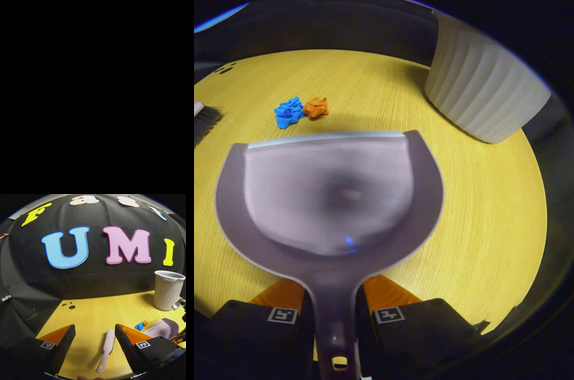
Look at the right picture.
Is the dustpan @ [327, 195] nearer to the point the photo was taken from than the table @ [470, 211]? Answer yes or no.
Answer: yes
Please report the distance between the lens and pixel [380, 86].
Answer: approximately 239 mm
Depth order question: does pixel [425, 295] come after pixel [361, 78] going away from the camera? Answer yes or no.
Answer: no
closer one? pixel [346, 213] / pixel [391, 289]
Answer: pixel [391, 289]
